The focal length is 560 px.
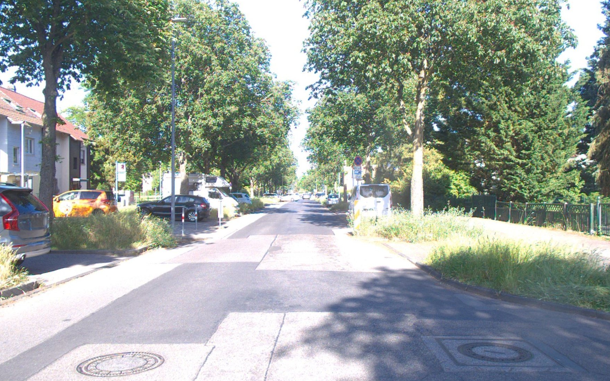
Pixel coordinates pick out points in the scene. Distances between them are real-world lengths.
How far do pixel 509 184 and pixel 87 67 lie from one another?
19.2m

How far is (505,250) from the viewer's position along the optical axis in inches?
391

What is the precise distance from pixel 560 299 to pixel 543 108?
18.9 meters

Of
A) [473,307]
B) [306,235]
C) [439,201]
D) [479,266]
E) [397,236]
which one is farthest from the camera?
[439,201]

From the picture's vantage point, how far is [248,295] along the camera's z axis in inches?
336

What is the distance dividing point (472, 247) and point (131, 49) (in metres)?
10.0

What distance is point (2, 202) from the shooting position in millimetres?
10226

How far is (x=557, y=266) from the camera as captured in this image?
30.0ft

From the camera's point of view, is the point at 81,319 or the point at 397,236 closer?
the point at 81,319

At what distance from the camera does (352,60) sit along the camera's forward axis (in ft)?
53.8

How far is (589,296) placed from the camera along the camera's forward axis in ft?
26.3

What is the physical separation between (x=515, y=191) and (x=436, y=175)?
701 inches

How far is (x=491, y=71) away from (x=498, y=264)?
1116 centimetres

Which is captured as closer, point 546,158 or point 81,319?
point 81,319

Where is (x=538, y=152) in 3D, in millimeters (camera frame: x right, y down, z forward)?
(10617, -1663, 25580)

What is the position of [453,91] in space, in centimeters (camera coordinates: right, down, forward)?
(729, -465, 2771)

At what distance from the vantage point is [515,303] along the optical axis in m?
8.39

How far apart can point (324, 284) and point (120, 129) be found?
81.8 ft

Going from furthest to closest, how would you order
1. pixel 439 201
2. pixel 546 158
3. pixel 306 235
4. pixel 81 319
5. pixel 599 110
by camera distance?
pixel 439 201 > pixel 599 110 > pixel 546 158 > pixel 306 235 > pixel 81 319

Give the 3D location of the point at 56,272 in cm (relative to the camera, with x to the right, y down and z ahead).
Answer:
(-506, 160, 1148)

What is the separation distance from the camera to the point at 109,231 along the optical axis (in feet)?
52.8

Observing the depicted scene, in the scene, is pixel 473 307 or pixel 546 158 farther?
pixel 546 158

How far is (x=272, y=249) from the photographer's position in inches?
637
